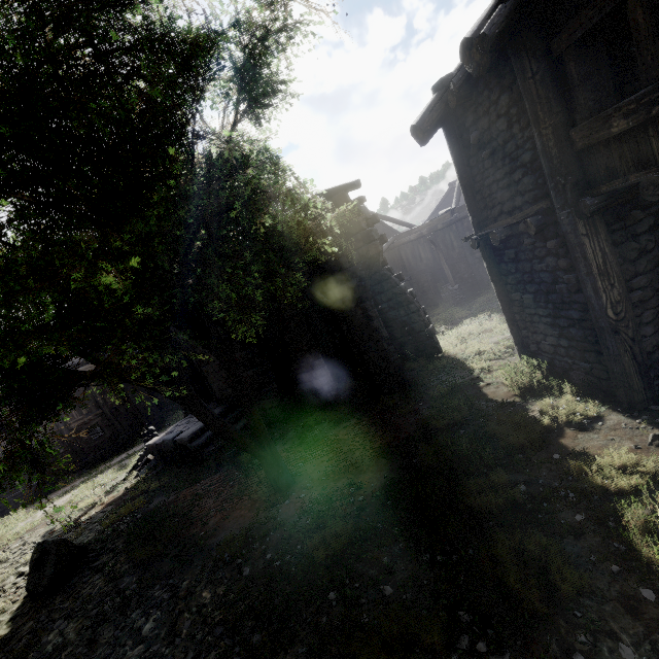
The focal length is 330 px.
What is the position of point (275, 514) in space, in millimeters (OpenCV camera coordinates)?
(-1134, 3876, 6910)

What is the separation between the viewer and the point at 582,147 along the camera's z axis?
4.82 m

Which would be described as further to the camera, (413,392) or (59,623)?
(413,392)

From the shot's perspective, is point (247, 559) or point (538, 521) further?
point (247, 559)

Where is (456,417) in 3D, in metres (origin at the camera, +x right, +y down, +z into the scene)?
(2.87, 1.99, 7.44)

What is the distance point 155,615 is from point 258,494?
2856 millimetres

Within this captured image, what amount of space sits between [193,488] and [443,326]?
13.9 meters

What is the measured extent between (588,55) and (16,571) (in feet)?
53.4

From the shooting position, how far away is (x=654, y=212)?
17.4 ft

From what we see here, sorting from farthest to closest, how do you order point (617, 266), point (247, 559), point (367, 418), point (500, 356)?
point (500, 356) → point (367, 418) → point (247, 559) → point (617, 266)

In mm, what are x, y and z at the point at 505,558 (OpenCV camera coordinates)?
(2066, 2696, 3877)

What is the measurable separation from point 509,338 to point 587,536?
32.2ft

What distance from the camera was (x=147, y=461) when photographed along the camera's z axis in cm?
1364

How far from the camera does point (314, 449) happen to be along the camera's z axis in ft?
29.9

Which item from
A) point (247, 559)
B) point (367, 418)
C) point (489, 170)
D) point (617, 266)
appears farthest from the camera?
point (367, 418)

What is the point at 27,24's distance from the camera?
3436 mm

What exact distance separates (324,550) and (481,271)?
65.9ft

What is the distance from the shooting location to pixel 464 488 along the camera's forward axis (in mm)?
5191

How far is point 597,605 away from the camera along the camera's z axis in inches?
129

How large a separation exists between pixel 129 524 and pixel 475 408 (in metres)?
9.58

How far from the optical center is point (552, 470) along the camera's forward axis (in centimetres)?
515

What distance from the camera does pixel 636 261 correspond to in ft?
17.5

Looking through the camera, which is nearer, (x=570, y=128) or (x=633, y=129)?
(x=633, y=129)
